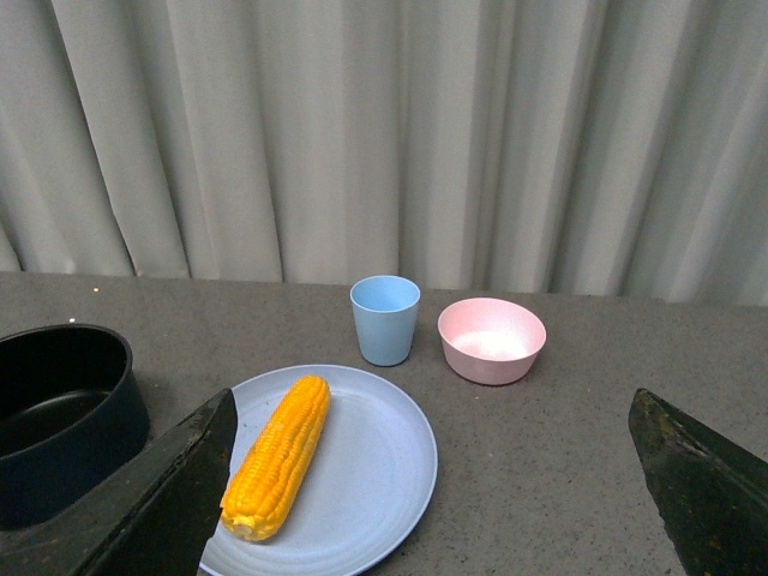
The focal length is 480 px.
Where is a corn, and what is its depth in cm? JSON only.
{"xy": [259, 497], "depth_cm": 34.2}
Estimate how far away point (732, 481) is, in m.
0.073
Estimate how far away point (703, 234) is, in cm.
62.1
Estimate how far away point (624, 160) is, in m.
0.606
